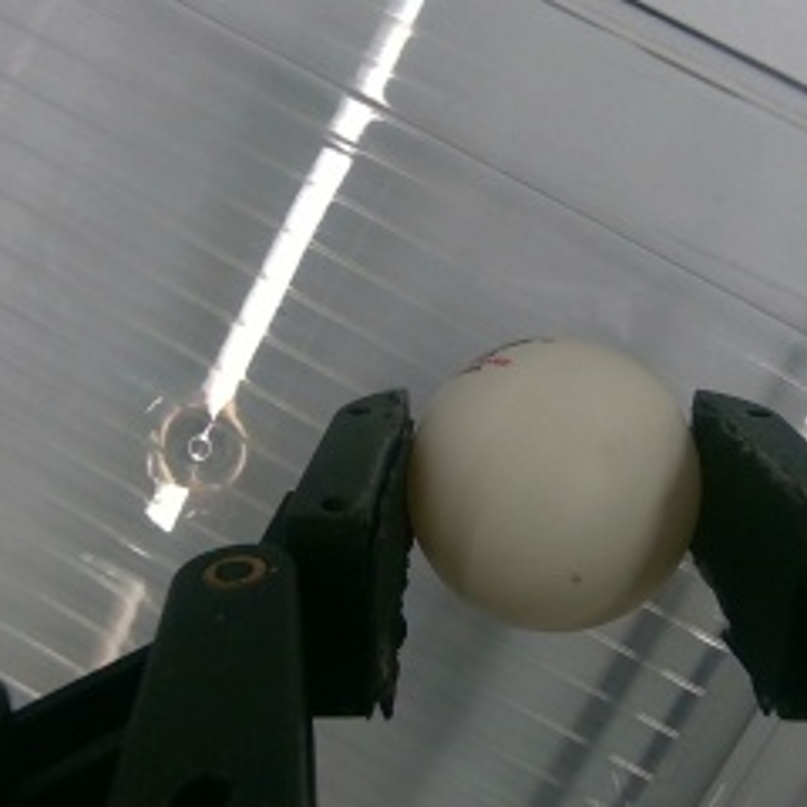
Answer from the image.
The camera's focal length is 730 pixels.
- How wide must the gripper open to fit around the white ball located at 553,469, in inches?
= 1.4
